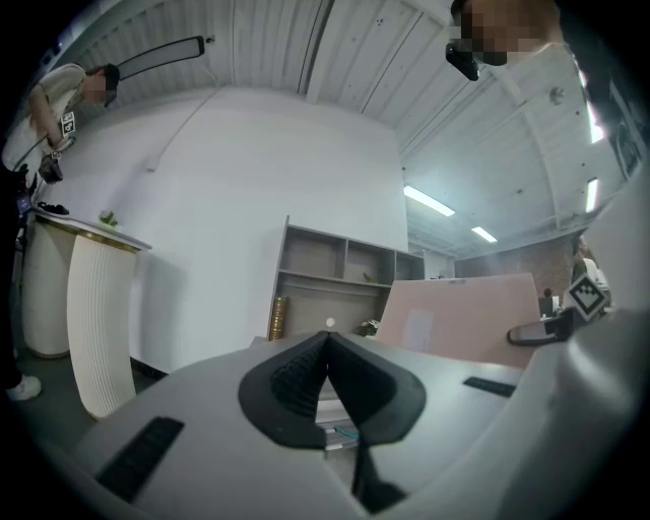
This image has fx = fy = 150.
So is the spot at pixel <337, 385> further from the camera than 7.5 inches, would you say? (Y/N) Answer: N
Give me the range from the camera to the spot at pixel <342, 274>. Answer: About 29 inches.
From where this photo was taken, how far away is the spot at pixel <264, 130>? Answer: It's about 36 inches away.
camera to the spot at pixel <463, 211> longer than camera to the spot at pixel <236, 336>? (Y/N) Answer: Y
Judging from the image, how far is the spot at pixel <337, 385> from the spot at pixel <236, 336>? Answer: Roughly 31 inches.
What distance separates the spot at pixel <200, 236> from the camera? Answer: That's 27 inches.
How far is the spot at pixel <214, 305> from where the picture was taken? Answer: Around 26 inches.
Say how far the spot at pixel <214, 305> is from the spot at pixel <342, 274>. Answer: It's about 26 inches.
